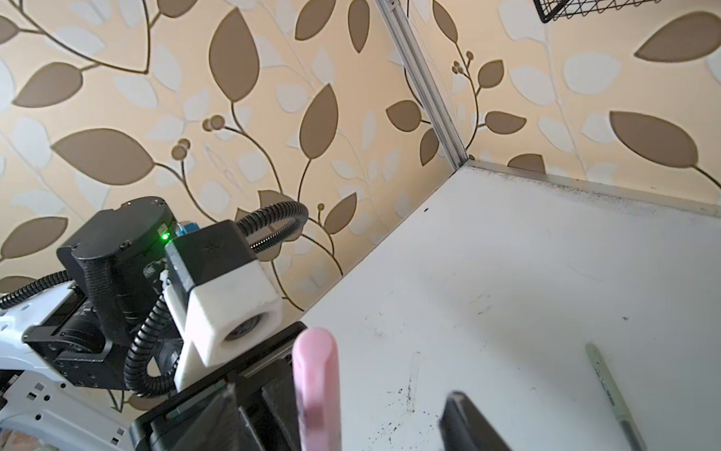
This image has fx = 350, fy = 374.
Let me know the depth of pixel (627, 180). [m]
About 0.586 metres
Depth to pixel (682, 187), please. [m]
About 0.523 metres
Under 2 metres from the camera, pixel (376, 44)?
Yep
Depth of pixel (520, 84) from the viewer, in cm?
About 63.0 centimetres
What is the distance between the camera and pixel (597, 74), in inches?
About 20.2 inches
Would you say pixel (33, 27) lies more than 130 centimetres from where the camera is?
Nope
